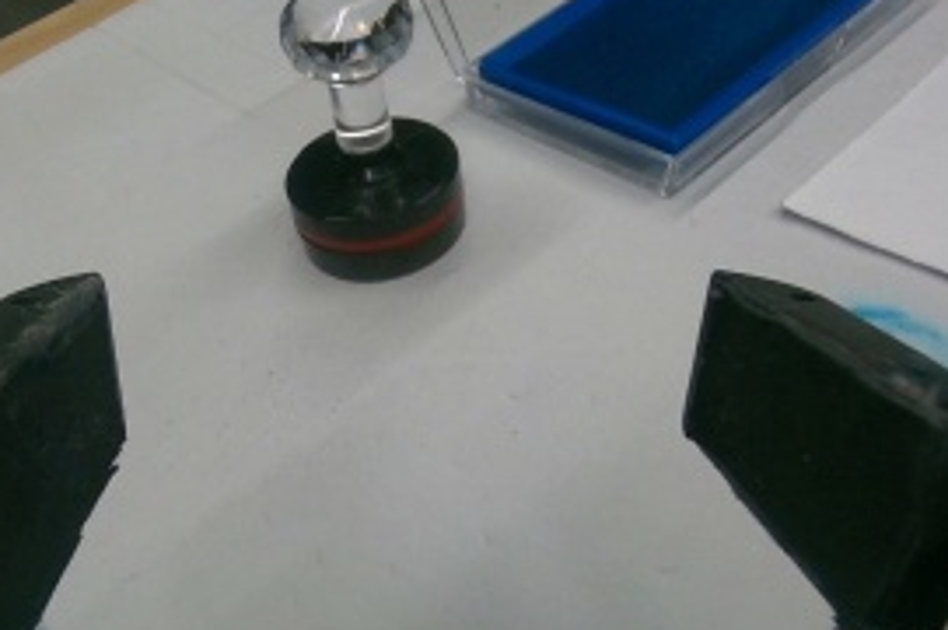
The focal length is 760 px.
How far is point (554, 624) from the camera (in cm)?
15.2
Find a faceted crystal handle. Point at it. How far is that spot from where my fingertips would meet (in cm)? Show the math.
Where the fingertips would meet: at (402, 335), depth ≈ 10.8 cm
Faceted crystal handle: at (348, 15), depth ≈ 18.5 cm
Ahead = object depth - fingertip depth = 18.5 - 10.8 = 7.7 cm
Right of the fingertips ≈ -1.0 cm
Down from the fingertips ≈ -8.2 cm
Distance = √(ahead² + right² + down²) = √(7.7² + (-1.0)² + (-8.2)²) = 11.3 cm
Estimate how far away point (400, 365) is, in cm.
20.4
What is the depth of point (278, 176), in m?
0.272
